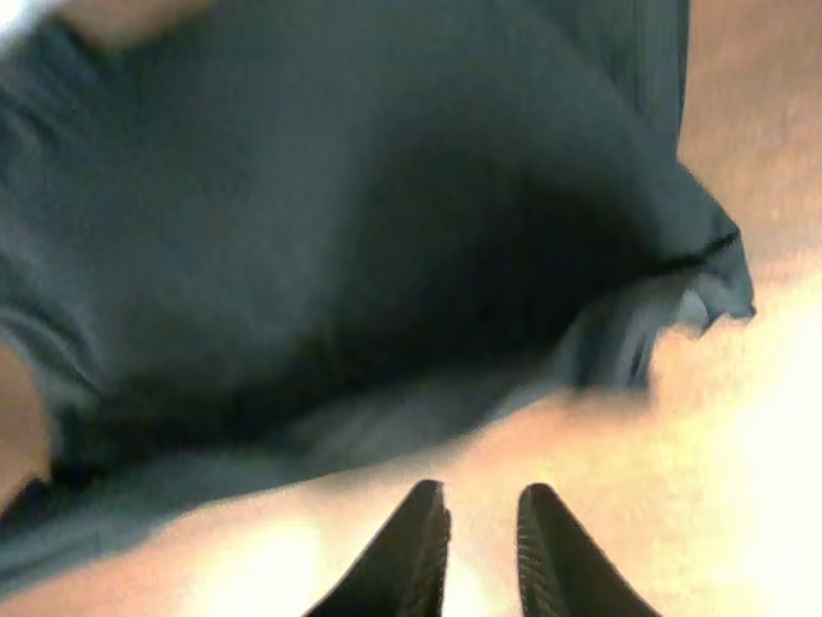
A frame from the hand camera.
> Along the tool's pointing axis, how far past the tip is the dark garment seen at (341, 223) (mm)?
333 mm
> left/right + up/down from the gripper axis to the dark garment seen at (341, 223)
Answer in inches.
4.2 in to the left / 1.8 in down
